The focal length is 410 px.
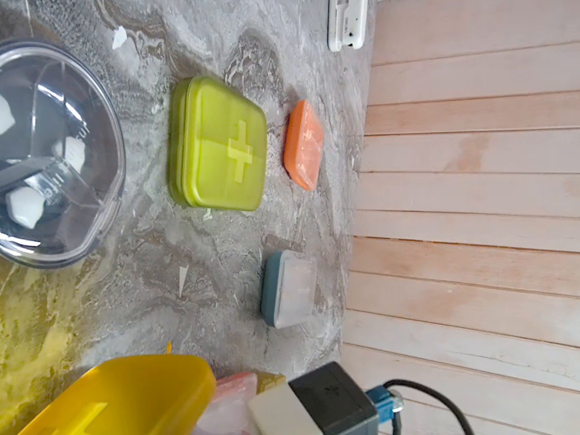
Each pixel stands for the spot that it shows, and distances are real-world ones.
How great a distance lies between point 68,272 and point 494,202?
0.77m

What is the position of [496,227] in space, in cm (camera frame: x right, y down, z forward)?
(34.4, 2.1, 79.5)

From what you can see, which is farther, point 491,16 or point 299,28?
point 491,16

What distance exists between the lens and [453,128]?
2.702 feet

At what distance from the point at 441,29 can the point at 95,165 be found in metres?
0.82

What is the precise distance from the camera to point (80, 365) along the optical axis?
6.72 inches

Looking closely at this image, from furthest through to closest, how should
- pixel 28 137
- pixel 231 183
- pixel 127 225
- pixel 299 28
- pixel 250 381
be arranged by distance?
pixel 299 28 > pixel 250 381 > pixel 231 183 > pixel 127 225 > pixel 28 137

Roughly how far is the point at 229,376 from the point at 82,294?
0.15 metres

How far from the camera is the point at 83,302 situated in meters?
0.17

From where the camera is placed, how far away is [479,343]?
78.7 cm

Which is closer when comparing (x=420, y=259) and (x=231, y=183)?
(x=231, y=183)

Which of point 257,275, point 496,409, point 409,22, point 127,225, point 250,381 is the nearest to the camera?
point 127,225

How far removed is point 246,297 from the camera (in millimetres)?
340

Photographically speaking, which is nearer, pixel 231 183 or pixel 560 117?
pixel 231 183

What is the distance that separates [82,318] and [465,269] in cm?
74.6

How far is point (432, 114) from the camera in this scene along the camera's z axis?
32.84 inches

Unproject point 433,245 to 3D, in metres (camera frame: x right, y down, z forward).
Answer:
(0.252, 0.052, 0.818)

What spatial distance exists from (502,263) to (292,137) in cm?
54.9

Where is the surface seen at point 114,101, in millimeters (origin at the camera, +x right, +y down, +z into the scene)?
(-85, -52, 187)

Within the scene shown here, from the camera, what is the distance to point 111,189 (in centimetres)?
16.2

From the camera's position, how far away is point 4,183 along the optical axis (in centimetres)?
12.0

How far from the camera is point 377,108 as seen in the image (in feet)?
2.83

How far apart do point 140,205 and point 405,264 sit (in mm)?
692
